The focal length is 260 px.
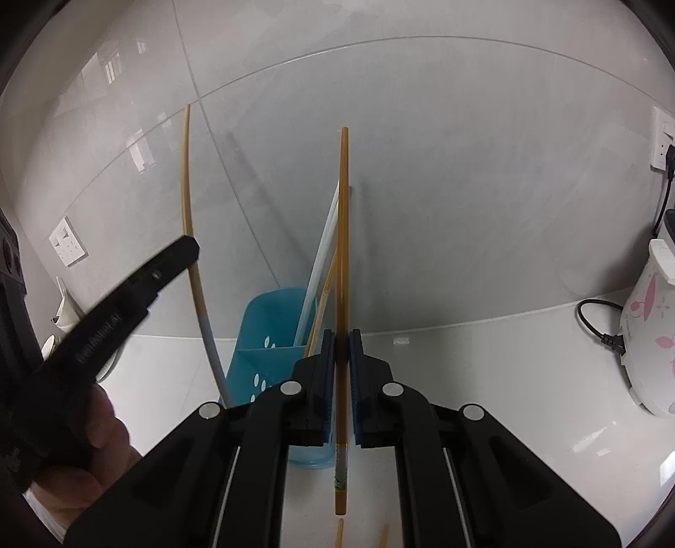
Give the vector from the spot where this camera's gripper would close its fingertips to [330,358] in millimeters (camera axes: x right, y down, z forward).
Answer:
(-7, -3, -27)

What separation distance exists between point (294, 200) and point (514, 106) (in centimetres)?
21.7

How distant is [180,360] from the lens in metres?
0.39

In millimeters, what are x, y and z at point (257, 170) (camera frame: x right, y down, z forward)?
(-78, -95, 211)

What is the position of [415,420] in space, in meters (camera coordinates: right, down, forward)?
(0.020, 0.042, 0.064)

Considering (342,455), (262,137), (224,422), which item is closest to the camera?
(224,422)

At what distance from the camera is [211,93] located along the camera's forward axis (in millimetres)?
161

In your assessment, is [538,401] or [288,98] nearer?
[288,98]

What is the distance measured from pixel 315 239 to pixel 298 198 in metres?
0.05

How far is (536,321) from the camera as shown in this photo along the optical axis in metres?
0.29

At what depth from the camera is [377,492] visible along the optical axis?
198 millimetres

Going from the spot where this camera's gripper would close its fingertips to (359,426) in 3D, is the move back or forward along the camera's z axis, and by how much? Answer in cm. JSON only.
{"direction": "back", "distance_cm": 6.0}

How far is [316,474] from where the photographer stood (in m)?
0.22

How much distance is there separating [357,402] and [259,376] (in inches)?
7.96

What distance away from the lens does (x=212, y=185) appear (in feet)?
0.73

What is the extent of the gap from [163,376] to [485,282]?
53.8cm

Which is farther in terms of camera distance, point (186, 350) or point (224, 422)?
point (186, 350)

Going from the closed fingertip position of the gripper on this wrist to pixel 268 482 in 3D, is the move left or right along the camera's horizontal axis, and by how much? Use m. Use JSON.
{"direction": "left", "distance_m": 0.018}

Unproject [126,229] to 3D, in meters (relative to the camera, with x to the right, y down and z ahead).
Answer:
(-0.303, -0.063, 0.262)

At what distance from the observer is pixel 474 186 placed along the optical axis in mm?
204

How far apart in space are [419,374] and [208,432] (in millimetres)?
284

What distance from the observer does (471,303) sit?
303 mm

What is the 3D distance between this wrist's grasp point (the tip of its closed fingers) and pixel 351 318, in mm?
209

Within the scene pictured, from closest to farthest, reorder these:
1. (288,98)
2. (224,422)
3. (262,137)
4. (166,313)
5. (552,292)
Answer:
(224,422) < (288,98) < (262,137) < (552,292) < (166,313)

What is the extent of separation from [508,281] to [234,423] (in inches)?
12.48

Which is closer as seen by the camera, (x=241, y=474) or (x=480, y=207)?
(x=241, y=474)

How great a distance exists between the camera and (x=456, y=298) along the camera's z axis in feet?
0.98
